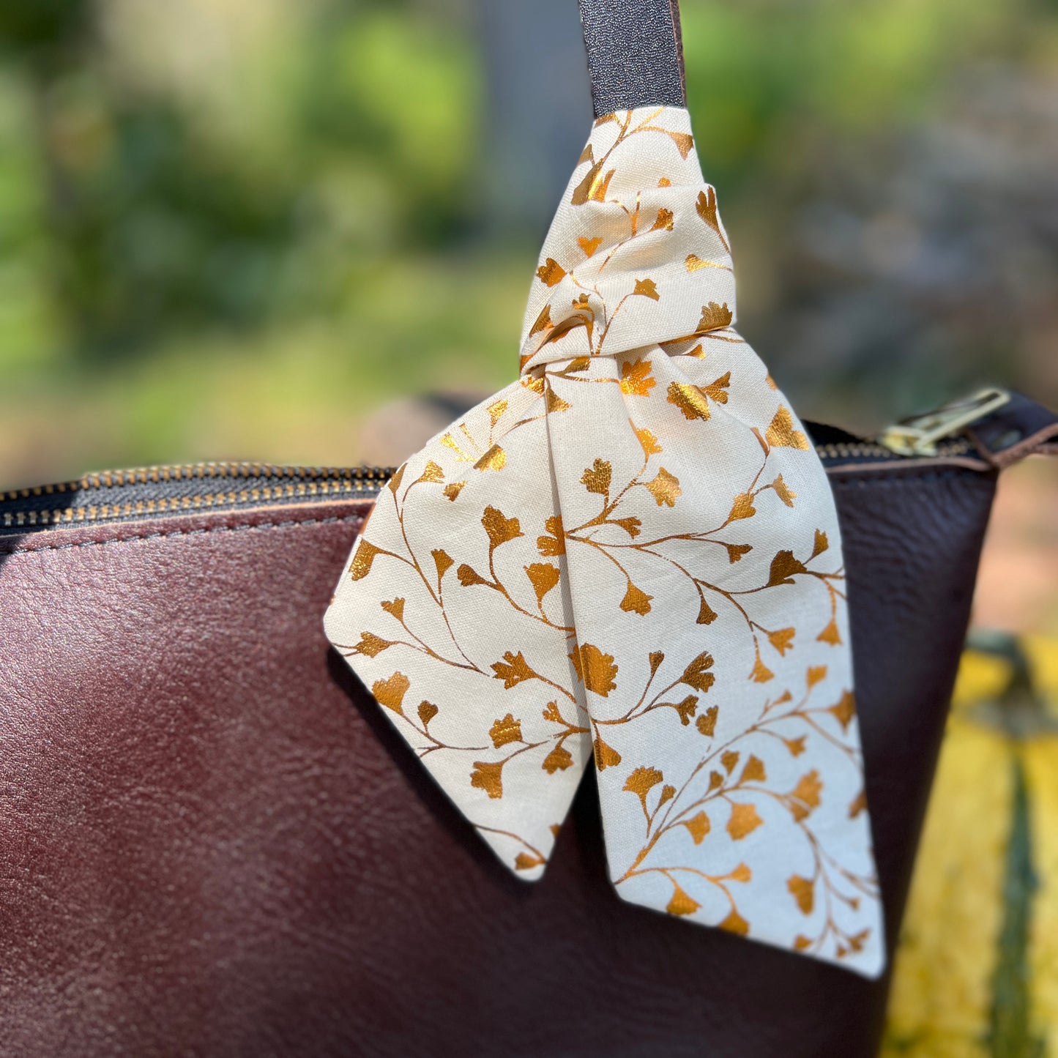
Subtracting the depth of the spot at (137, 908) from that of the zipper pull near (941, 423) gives 4.2 cm.
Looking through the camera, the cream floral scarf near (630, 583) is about 26.6 cm away.
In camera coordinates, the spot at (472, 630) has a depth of 27.1 cm.
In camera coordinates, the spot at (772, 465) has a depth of 27.3 cm.
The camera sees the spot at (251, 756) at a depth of 27.9 cm.
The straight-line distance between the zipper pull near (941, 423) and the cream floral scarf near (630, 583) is 9.4 cm.
